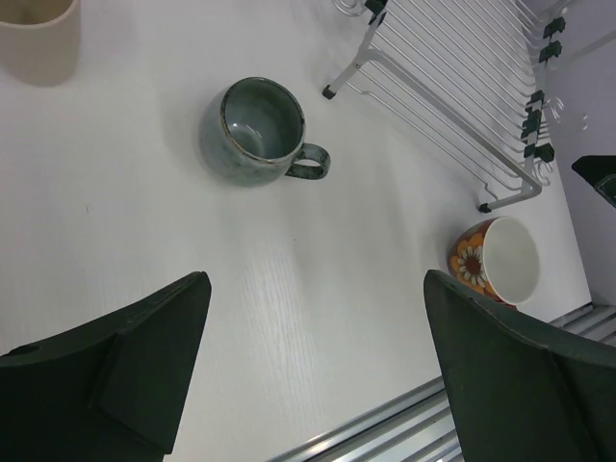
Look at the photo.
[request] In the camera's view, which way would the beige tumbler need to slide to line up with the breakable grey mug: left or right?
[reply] right
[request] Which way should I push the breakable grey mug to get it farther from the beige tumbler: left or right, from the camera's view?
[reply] right
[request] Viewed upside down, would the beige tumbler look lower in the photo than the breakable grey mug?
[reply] yes
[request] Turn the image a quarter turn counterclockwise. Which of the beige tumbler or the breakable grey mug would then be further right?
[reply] the breakable grey mug
